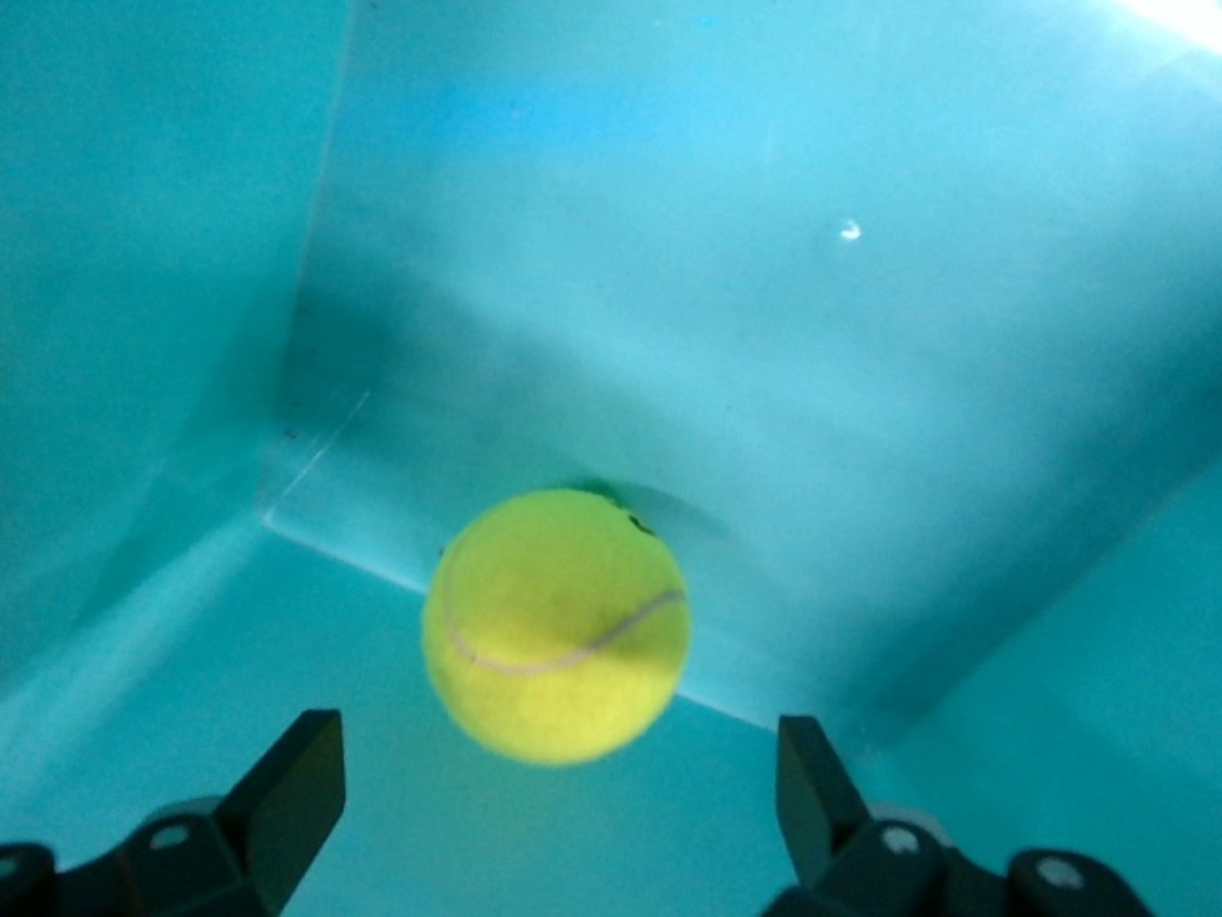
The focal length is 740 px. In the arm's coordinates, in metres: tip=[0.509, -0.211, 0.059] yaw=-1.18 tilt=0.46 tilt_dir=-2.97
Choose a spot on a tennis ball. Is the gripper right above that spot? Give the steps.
Tennis ball: pixel (556, 623)
Going straight down, the gripper lands at: (572, 700)
Offset right in the image ≈ -0.004 m
Offset up in the image ≈ 0.016 m
Image right, in the arm's axes = (cos(yaw), sin(yaw)) = (cos(-1.18), sin(-1.18)) = (0.381, -0.925)
Image up, in the arm's axes = (-sin(yaw), cos(yaw)) = (0.925, 0.381)
Move = offset right * image right + offset up * image up = -0.004 * (0.381, -0.925) + 0.016 * (0.925, 0.381) = (0.013, 0.010) m
New position = tip + move = (0.509, -0.211) + (0.013, 0.010) = (0.522, -0.201) m
Distance to move = sqrt(0.013^2 + 0.010^2) = 0.016 m
Lined up (within 0.02 m)? 0.016 < 0.02, so yes
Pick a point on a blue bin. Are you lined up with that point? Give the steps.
Blue bin: pixel (189, 289)
Going straight down, the gripper lands at: (572, 700)
Offset right in the image ≈ -0.074 m
Offset up in the image ≈ 0.091 m
Image right, in the arm's axes = (cos(yaw), sin(yaw)) = (cos(-1.18), sin(-1.18)) = (0.381, -0.925)
Image up, in the arm's axes = (-sin(yaw), cos(yaw)) = (0.925, 0.381)
Move = offset right * image right + offset up * image up = -0.074 * (0.381, -0.925) + 0.091 * (0.925, 0.381) = (0.056, 0.103) m
New position = tip + move = (0.509, -0.211) + (0.056, 0.103) = (0.565, -0.108) m
Distance to move = sqrt(0.056^2 + 0.103^2) = 0.117 m
Lined up (within 0.02 m)? 0.117 >= 0.02, so no
